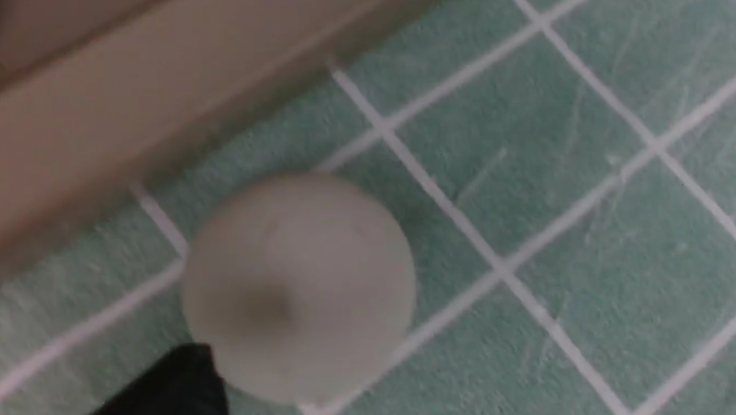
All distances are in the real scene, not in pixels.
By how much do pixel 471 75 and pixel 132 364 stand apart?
0.095 m

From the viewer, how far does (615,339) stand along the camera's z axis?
0.203 metres

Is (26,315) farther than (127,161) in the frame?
Yes

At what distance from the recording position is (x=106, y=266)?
0.196 meters

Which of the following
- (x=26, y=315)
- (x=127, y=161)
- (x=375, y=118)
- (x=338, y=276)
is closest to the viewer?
(x=127, y=161)

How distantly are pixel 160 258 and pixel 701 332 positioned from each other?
0.367ft

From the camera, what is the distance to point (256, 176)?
8.15 inches

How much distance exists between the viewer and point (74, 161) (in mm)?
106

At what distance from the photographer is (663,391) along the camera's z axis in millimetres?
200

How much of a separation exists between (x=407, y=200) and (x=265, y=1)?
0.322 ft

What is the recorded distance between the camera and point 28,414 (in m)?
0.185

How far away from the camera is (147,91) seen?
0.110 meters

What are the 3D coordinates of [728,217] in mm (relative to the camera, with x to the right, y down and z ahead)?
(82, 2, 218)

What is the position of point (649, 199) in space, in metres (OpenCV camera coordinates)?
(0.063, -0.002, 0.218)

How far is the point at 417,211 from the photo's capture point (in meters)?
0.209

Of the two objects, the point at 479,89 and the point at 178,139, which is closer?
the point at 178,139

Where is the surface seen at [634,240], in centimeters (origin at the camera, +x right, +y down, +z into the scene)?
(5.8, 0.7, 21.3)

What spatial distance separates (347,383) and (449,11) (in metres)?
0.100

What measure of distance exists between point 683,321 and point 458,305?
0.049m

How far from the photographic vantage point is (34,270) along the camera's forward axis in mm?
193

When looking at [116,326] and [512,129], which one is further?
[512,129]

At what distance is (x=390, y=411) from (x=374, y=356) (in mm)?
25

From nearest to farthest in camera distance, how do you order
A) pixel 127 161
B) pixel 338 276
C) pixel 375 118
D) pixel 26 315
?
pixel 127 161, pixel 338 276, pixel 26 315, pixel 375 118
